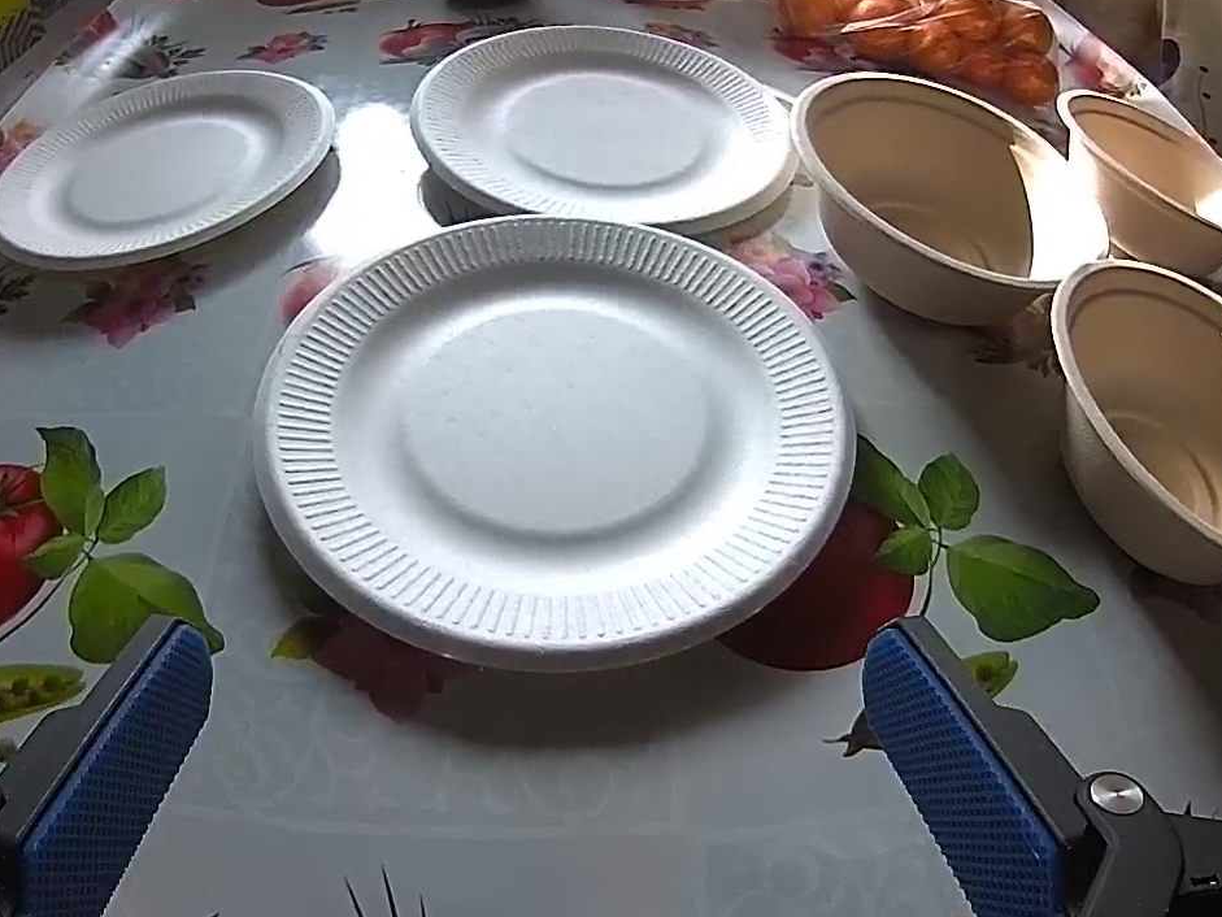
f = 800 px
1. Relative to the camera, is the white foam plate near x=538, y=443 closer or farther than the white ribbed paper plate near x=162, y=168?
Closer
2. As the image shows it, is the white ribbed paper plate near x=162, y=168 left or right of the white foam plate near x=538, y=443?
Left
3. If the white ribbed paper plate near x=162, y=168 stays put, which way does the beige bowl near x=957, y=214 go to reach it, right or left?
Left
